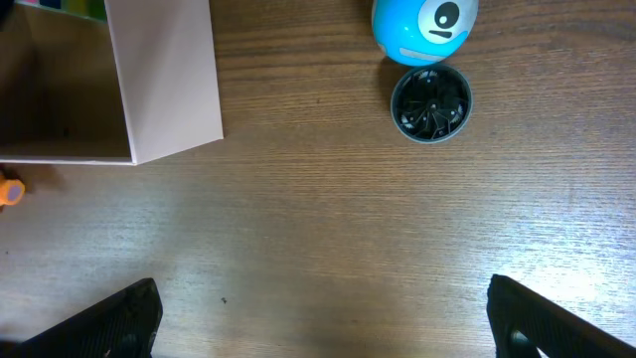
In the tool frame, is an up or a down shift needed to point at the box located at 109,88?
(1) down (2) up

(2)

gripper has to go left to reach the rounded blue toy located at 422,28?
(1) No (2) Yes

(1)

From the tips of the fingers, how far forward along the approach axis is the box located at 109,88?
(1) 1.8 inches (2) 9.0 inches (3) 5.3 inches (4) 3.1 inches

(2)

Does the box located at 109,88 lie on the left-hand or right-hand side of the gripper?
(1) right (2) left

(2)

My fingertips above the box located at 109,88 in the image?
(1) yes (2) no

(2)

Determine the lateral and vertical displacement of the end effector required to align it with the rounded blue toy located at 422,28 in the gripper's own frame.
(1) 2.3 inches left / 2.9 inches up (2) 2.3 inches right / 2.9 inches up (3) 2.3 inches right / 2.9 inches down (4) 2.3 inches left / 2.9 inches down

(2)

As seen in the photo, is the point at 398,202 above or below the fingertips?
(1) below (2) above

(2)

